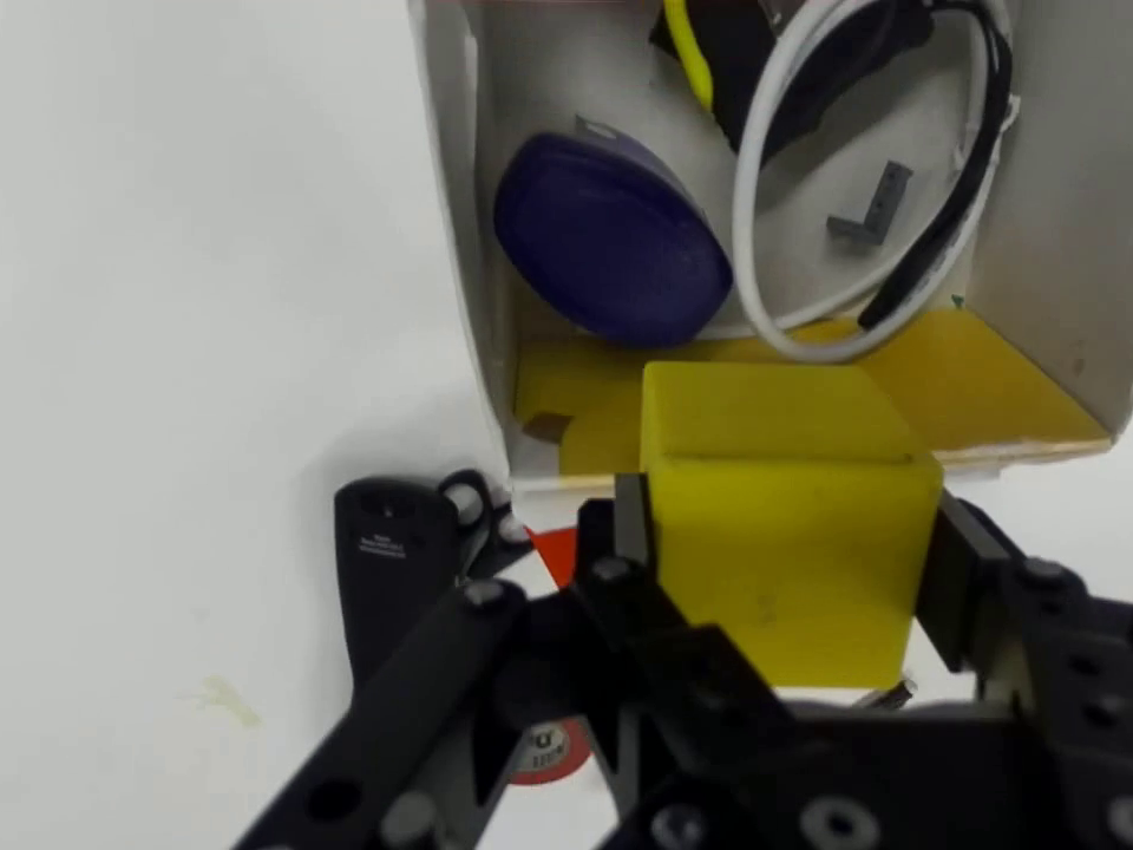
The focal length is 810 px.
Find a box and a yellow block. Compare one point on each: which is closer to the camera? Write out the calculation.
Box: pixel (1127, 223), depth: about 22.3 cm
Yellow block: pixel (785, 589), depth: about 15.0 cm
Comparison: 15.0 < 22.3
Closer: yellow block
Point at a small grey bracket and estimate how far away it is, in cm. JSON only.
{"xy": [873, 211], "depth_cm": 28.4}
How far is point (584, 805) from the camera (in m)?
0.448
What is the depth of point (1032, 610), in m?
0.113
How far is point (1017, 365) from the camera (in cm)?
26.8
